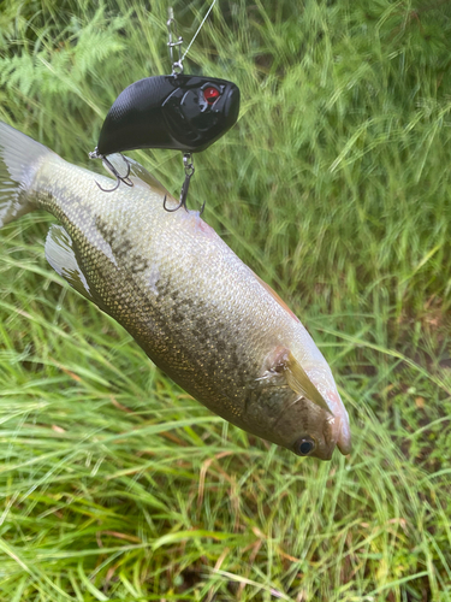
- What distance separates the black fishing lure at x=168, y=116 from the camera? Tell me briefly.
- Approximately 22.2 cm.
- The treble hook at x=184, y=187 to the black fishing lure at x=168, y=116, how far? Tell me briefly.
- Best guess: 3.8 cm.
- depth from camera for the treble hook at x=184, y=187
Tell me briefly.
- Roughly 25.0 cm.
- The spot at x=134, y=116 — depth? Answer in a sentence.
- Its depth is about 22.8 cm.
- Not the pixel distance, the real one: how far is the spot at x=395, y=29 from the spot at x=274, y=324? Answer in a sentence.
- I'd say 24.3 cm.
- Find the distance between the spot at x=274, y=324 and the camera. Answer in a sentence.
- The camera is 30.0 cm from the spot at x=274, y=324.
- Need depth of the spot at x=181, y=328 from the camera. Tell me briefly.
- Maybe 28.7 cm.
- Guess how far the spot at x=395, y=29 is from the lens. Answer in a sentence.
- It's roughly 36.0 cm from the lens.
